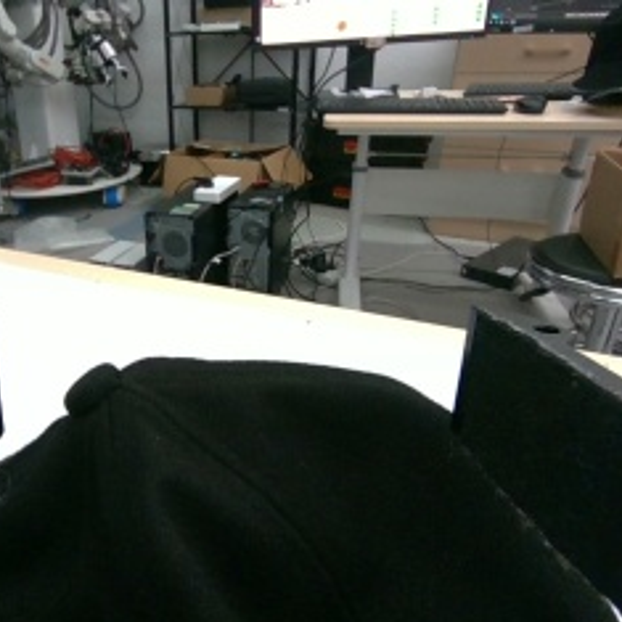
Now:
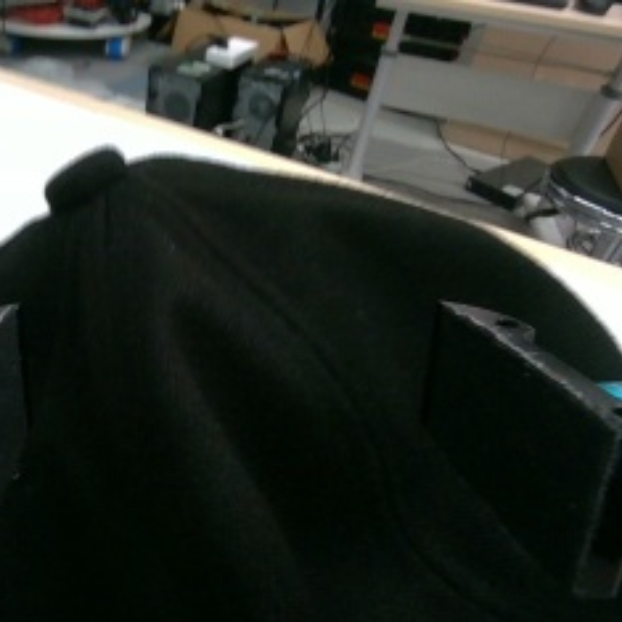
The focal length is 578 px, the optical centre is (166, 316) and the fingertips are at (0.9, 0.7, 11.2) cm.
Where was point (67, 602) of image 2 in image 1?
out of view
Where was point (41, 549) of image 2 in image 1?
out of view
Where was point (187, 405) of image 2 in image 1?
[175, 556]
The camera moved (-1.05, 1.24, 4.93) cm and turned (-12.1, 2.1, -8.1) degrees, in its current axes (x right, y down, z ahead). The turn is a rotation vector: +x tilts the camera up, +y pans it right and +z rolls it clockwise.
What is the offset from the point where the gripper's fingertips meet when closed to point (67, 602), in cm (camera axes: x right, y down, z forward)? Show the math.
Same point in image 1: out of view, so can't triangulate
Estimated depth ≈ 15.2 cm
Right of the camera = (x - centre x) × depth / focal length = (67 - 166) × 15.2 / 578 = -2.6 cm
Down from the camera = (y - centre y) × depth / focal length = (602 - 316) × 15.2 / 578 = 7.5 cm
From the fingertips = (right, down, depth) - fingertips = (-2.6, 7.5, 15.2) - (0.9, 0.7, 11.2) = (-3.5, 6.8, 4.0) cm
Between the fingers? no
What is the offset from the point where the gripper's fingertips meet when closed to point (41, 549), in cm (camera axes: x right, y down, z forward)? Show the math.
Same point in image 1: out of view, so can't triangulate
Estimated depth ≈ 15.4 cm
Right of the camera = (x - centre x) × depth / focal length = (41 - 166) × 15.4 / 578 = -3.3 cm
Down from the camera = (y - centre y) × depth / focal length = (549 - 316) × 15.4 / 578 = 6.2 cm
From the fingertips = (right, down, depth) - fingertips = (-3.3, 6.2, 15.4) - (0.9, 0.7, 11.2) = (-4.2, 5.5, 4.2) cm
Between the fingers? no
